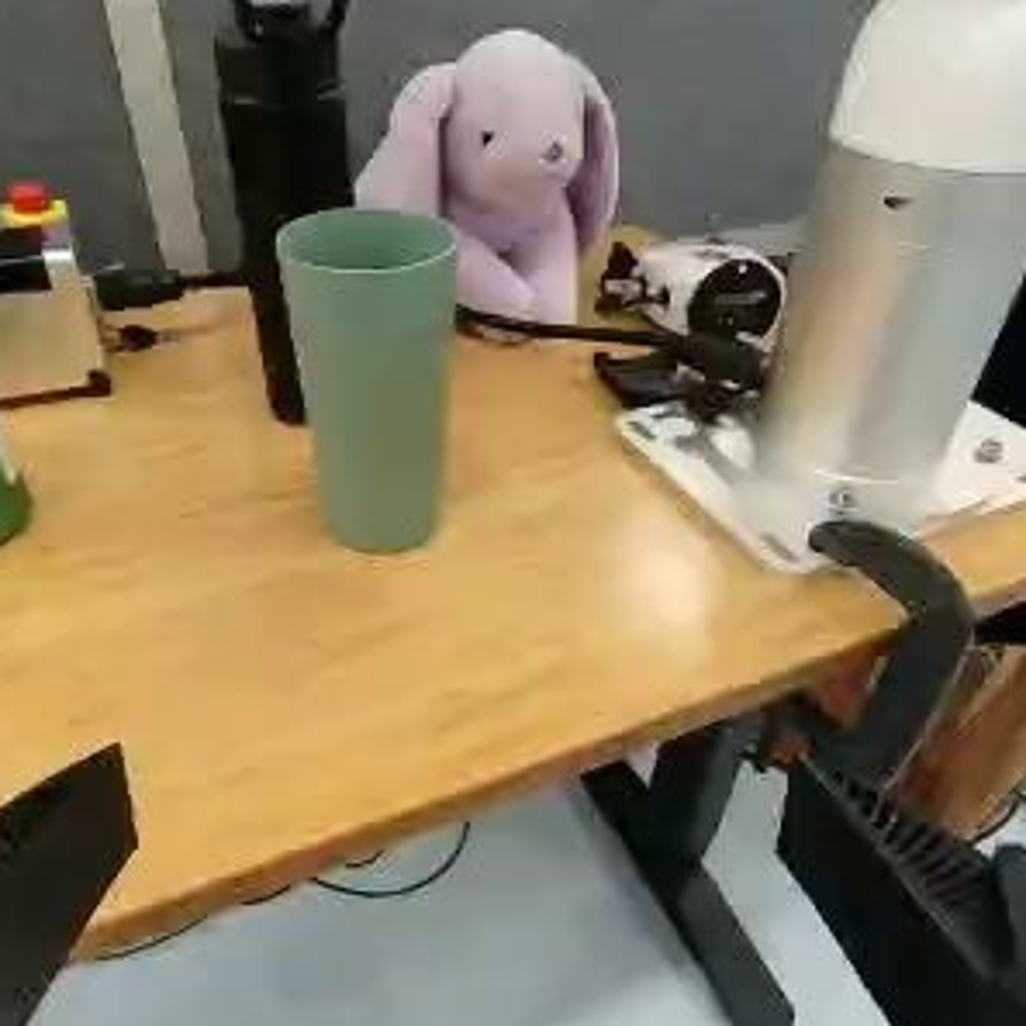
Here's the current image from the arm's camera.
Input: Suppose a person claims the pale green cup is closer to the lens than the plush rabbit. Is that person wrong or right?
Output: right
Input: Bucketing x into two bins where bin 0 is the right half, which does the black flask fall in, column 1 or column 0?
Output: column 1
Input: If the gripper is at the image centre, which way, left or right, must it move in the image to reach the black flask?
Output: left
